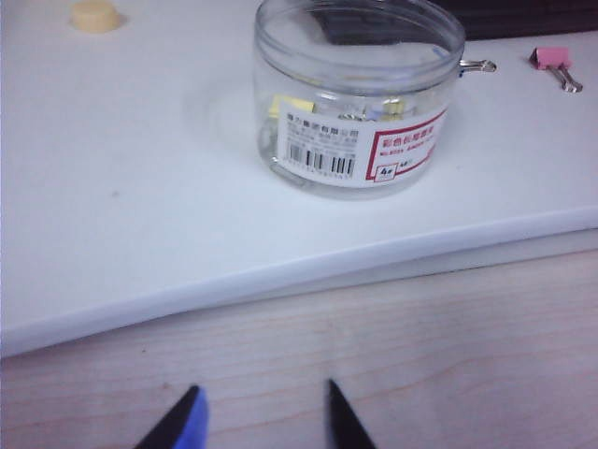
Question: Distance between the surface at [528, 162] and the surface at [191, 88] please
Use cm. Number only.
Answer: 21.2

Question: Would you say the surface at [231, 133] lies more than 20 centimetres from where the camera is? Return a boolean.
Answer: True

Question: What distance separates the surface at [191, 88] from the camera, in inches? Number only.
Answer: 11.0

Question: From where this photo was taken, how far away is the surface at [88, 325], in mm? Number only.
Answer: 165

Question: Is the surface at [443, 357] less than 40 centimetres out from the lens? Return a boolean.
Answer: True

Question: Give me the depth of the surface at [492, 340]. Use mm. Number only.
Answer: 229

